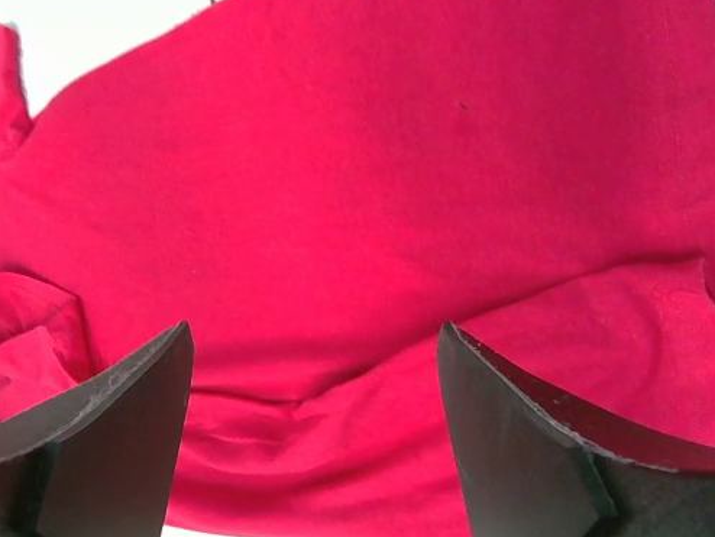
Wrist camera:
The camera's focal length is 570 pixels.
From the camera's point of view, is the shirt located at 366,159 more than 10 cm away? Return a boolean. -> true
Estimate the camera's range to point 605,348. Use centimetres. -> 24.3
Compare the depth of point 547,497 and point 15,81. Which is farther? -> point 15,81
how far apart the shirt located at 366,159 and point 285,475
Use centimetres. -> 19.2
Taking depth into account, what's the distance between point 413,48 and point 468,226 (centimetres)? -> 8.2
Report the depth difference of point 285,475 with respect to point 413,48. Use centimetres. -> 8.6
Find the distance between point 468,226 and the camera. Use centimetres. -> 25.6
